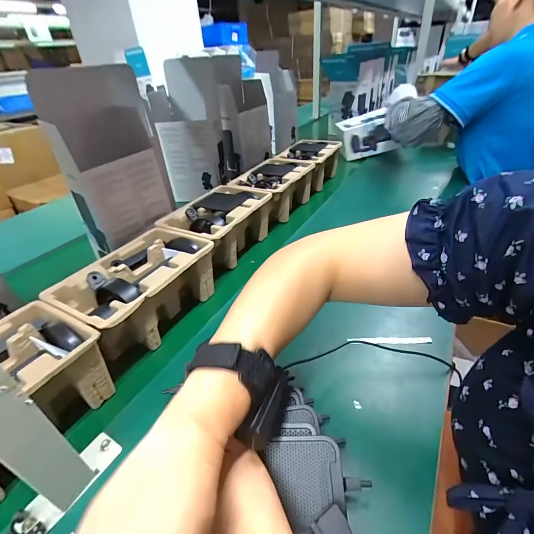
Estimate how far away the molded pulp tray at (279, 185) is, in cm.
85.2
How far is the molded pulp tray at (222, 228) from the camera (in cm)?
68.5
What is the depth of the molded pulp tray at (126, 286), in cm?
51.3
